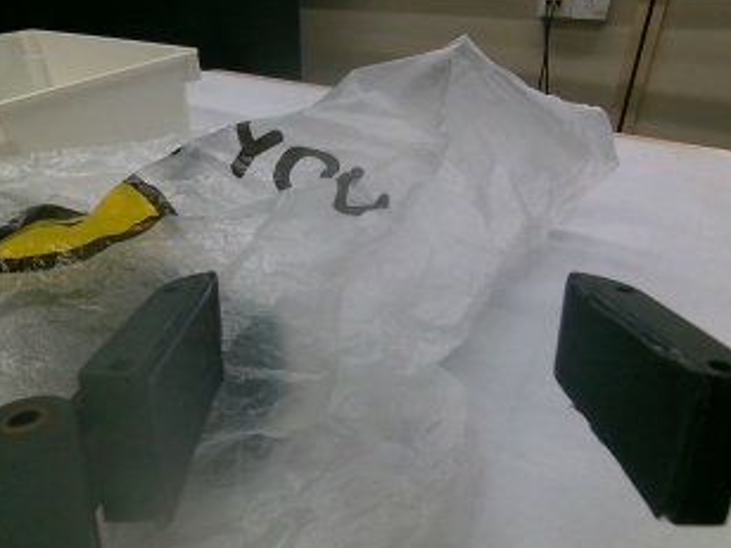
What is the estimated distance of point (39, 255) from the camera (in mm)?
151

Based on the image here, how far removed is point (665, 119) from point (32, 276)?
1.594 metres

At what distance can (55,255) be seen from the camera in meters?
0.151

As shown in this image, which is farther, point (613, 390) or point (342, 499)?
point (342, 499)

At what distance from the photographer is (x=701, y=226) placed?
0.327 metres

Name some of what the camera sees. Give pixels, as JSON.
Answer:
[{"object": "bag", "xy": [233, 252]}]

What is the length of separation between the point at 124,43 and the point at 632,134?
1.387 metres

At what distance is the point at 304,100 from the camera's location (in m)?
0.565

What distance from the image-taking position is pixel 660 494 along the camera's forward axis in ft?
0.233

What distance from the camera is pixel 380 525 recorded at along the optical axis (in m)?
0.177

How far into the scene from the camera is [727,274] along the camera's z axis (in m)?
0.288

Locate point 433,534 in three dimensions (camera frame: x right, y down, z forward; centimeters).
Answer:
(2.3, 8.9, 17.7)

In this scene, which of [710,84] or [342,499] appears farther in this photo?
[710,84]

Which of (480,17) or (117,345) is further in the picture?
(480,17)

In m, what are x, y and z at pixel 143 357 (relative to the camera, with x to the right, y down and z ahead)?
(-0.030, 0.011, 0.068)

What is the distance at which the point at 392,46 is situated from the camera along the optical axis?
160.4 centimetres

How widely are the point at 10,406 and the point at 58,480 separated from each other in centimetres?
1.8

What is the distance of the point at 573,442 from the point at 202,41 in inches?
47.36
